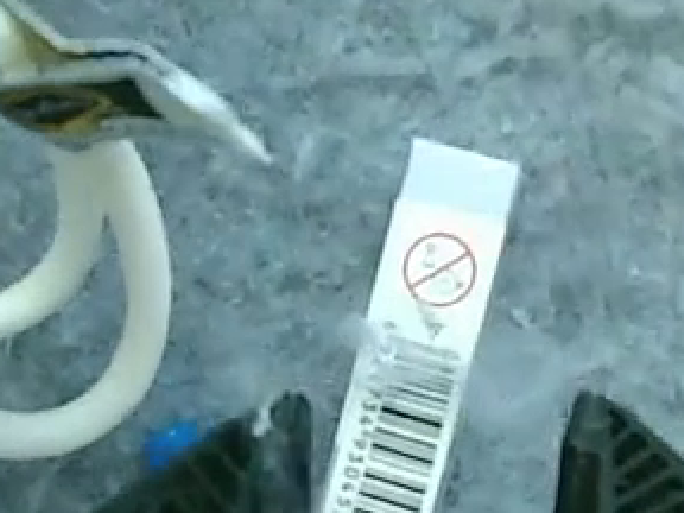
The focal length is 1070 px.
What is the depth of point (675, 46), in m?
0.16
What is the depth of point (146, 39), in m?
0.16
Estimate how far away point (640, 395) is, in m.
0.16
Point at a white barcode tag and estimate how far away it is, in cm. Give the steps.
Position in the image: (450, 214)
Edge pixels: (358, 353), (464, 380)
Apparent size = √((464 − 358)² + (380 − 353)²) = 109 px
Real size ≈ 1.5 cm
Distance from the camera = focal length × real size ÷ apparent size = 1070 × 1.5 ÷ 109 = 14.7 cm
